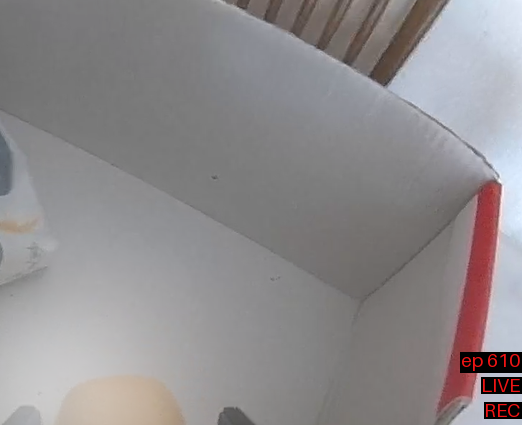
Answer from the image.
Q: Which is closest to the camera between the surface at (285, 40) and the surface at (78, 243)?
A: the surface at (285, 40)
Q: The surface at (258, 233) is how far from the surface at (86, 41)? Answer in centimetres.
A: 11.8 cm
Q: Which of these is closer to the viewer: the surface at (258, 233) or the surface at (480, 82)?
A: the surface at (258, 233)
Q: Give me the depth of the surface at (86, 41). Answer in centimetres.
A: 21.0 cm
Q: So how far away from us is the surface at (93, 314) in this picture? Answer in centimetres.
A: 21.3 cm
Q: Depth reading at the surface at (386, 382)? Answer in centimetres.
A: 18.1 cm
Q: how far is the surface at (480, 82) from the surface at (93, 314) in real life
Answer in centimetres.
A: 91.6 cm
